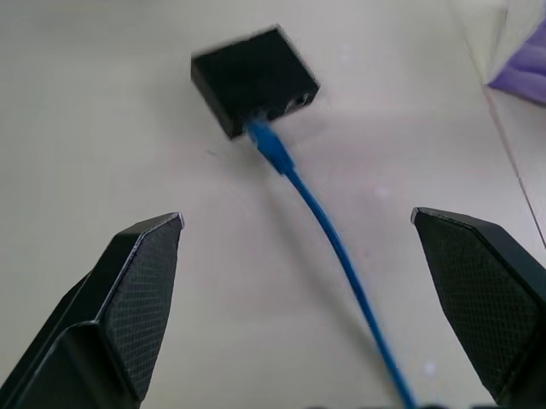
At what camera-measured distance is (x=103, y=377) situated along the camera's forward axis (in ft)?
0.204

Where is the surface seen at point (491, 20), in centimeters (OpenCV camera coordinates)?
(17.7, -14.7, 26.5)

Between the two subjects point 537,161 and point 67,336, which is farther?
point 537,161

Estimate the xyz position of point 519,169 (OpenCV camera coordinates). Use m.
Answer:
(0.167, -0.024, 0.223)

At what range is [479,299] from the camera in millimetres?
72

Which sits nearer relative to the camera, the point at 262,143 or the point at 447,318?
the point at 447,318

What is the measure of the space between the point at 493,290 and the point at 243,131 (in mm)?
146

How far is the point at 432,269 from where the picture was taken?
9.3cm

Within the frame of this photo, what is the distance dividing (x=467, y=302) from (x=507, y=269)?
0.015m

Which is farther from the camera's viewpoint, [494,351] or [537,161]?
[537,161]

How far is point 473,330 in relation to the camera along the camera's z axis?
74mm

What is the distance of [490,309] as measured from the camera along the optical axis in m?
0.068

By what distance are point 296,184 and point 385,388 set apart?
110 mm

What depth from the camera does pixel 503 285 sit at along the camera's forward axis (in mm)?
64

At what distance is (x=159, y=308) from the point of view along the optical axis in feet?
0.263

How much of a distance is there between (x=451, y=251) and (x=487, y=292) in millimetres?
15

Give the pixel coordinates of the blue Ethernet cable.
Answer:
(329, 233)

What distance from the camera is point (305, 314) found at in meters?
0.166
